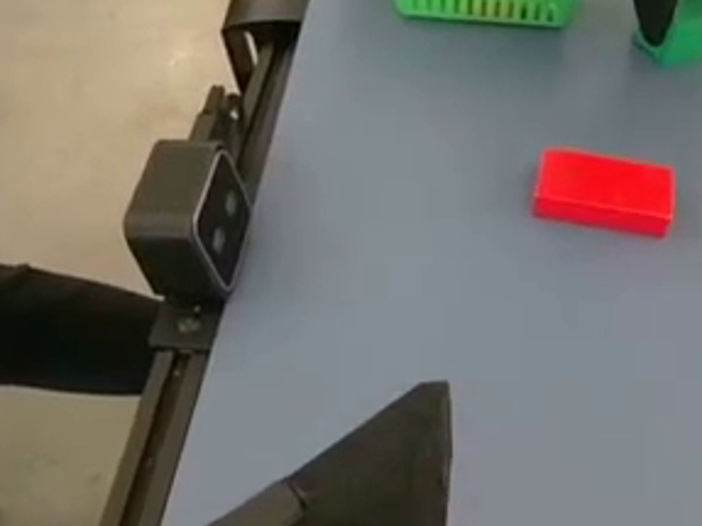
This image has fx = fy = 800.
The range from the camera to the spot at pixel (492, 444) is 282 mm.
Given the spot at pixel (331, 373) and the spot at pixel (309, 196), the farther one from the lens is the spot at pixel (309, 196).
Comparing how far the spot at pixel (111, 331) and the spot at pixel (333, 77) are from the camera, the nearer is the spot at pixel (333, 77).
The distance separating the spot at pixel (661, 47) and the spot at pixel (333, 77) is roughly 164 mm.
